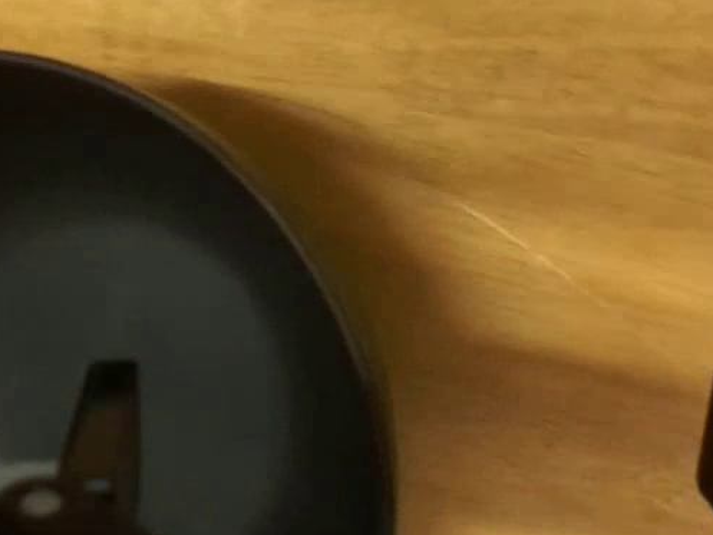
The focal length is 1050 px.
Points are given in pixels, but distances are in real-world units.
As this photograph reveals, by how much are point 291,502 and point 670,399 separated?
91 mm

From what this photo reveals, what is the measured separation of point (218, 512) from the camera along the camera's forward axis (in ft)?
0.883

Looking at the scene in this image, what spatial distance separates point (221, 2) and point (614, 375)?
0.126 m

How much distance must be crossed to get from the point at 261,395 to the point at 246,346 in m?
0.013

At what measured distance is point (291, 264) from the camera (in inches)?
9.71

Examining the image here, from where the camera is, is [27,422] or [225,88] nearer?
[225,88]

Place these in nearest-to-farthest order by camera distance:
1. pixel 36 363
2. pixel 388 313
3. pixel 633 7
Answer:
pixel 633 7 < pixel 388 313 < pixel 36 363

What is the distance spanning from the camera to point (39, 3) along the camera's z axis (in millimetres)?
265

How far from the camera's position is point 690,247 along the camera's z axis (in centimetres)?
23.7

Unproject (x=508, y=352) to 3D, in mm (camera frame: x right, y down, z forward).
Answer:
(35, 20, 250)

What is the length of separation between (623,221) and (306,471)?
9.4 cm

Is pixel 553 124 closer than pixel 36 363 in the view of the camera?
Yes

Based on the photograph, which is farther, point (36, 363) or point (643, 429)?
point (36, 363)

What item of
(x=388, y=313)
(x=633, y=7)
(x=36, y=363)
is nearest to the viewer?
(x=633, y=7)

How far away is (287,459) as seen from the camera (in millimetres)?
262

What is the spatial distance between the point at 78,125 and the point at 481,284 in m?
0.100

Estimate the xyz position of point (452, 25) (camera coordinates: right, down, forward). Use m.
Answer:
(0.021, -0.054, 0.241)

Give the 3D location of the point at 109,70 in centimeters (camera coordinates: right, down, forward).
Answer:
(-6.3, -5.0, 26.4)

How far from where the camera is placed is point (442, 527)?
26.2cm

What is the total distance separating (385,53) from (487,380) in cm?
8.0

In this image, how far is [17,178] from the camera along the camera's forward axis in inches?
9.99

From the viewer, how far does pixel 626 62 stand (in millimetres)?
234

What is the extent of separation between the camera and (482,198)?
0.246 m
